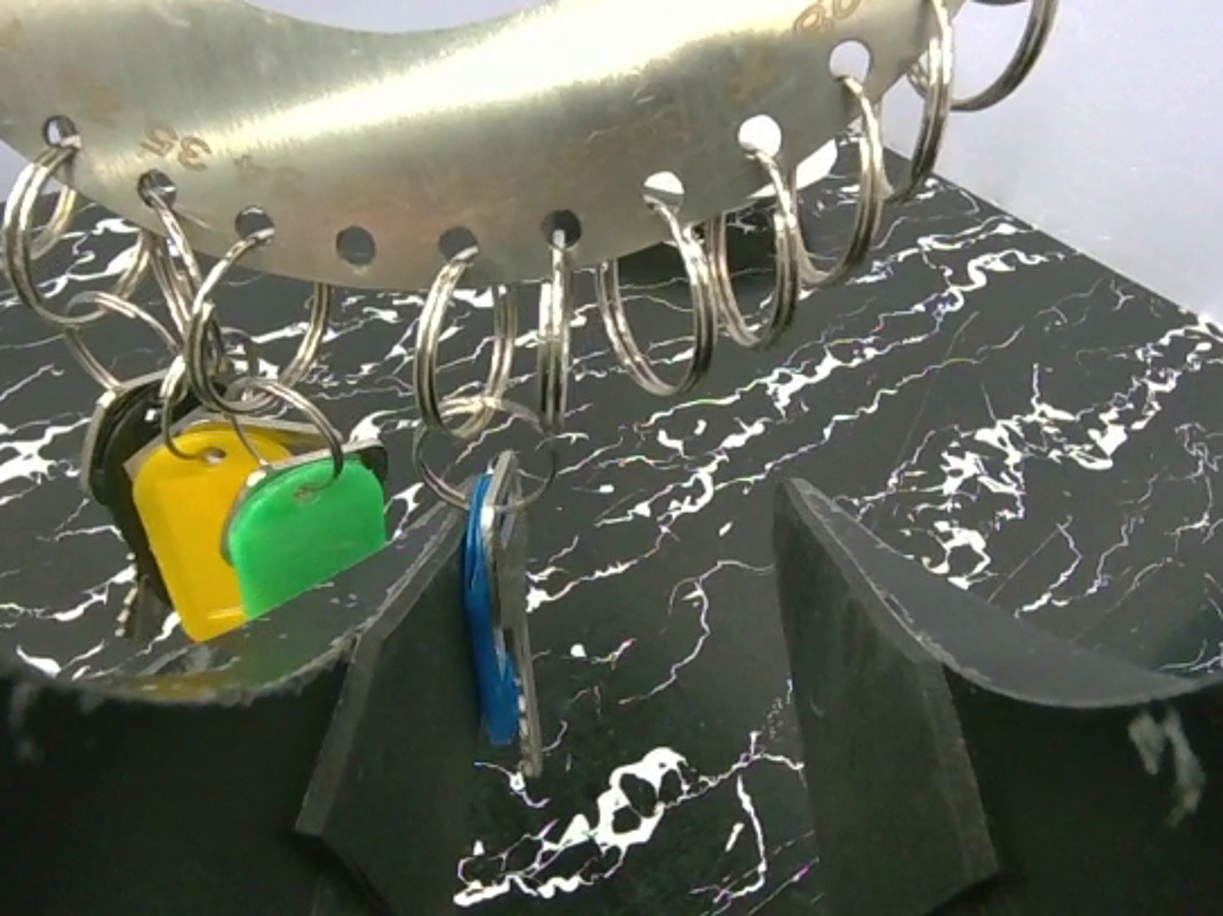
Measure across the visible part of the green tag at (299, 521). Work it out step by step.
True span: about 2.3 cm
Edge pixels: (226, 561), (377, 479)
Span in the image = sqrt((377 - 226)^2 + (561 - 479)^2) = 172 px
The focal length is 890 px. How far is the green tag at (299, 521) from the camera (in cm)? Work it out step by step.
Distance = focal length * true span / span in the image = 890 * 2.3 / 172 = 11.9 cm
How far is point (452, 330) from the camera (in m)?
0.504
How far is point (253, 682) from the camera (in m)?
0.069
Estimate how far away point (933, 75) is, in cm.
9.0
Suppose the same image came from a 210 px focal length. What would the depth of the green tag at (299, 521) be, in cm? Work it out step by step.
Distance = focal length * true span / span in the image = 210 * 2.3 / 172 = 2.8 cm
